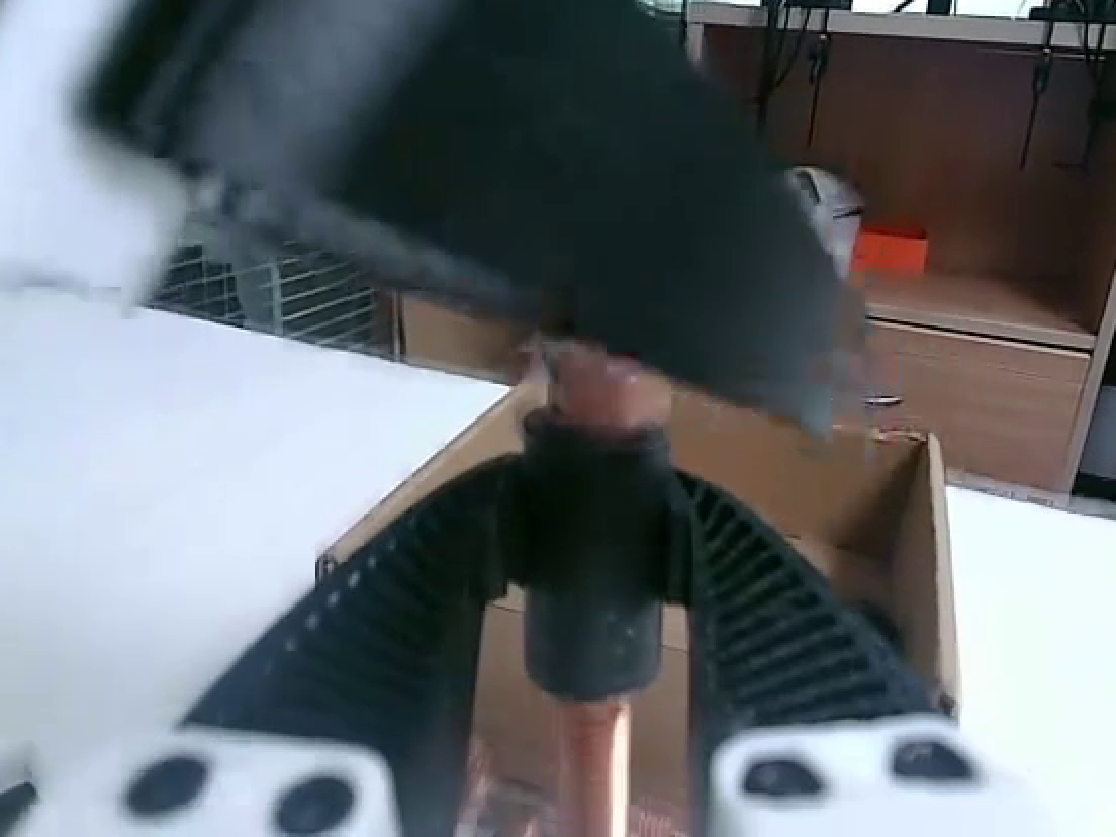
Prompt: To grasp the small black hollow cylinder, what opening width is needed? Answer in millimetres. No need to be exact.
Response: 20 millimeters

Prompt: So which is further, the box located at [856, 498] or the small black hollow cylinder?
Response: the box

Prompt: Measure the straight-line distance from the small black hollow cylinder located at [591, 498] to the box located at [856, 498]. Answer in millimetres. No need to be exact.
Response: 218 millimeters

